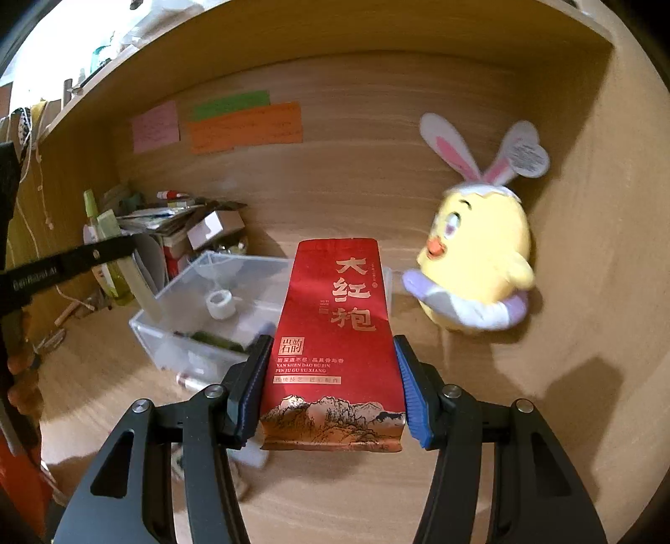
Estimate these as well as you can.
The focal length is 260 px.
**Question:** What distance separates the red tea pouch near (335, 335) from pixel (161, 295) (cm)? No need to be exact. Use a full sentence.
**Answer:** The Euclidean distance from the red tea pouch near (335, 335) to pixel (161, 295) measures 25 cm.

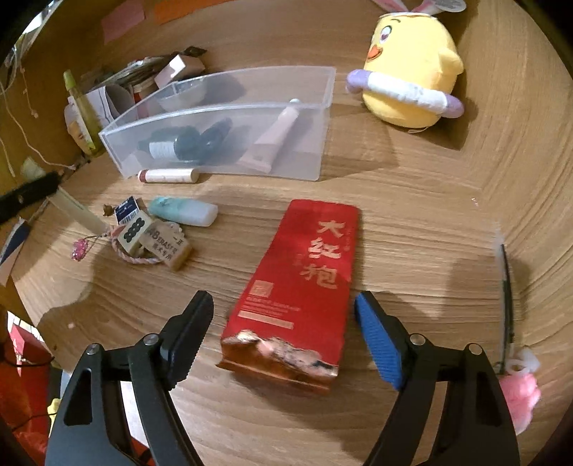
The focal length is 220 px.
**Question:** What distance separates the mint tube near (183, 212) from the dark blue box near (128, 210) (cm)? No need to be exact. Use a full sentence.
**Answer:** The Euclidean distance from the mint tube near (183, 212) to the dark blue box near (128, 210) measures 8 cm.

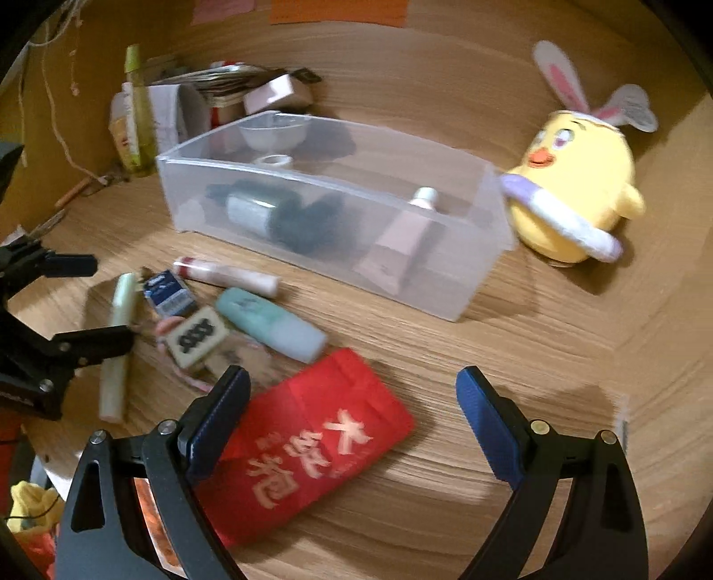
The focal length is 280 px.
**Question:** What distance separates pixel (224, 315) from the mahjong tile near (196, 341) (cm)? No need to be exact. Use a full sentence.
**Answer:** The Euclidean distance from pixel (224, 315) to the mahjong tile near (196, 341) measures 3 cm.

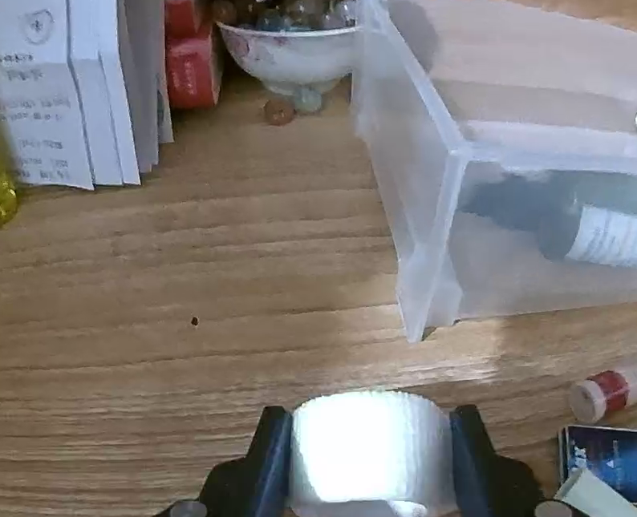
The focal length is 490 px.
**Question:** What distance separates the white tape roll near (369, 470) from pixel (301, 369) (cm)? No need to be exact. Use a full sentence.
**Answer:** The Euclidean distance from the white tape roll near (369, 470) to pixel (301, 369) measures 7 cm.

